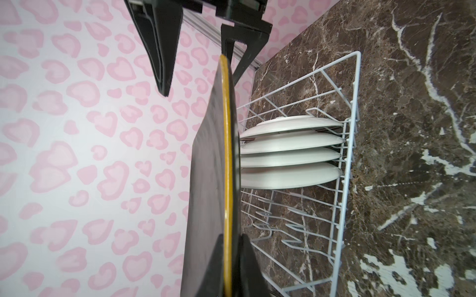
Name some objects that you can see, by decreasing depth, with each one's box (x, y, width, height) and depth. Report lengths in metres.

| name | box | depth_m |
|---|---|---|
| white plate | [240, 116, 103, 23] | 0.250 |
| white plate | [240, 130, 105, 24] | 0.237 |
| white plate | [240, 148, 101, 20] | 0.232 |
| white plate | [241, 162, 101, 28] | 0.224 |

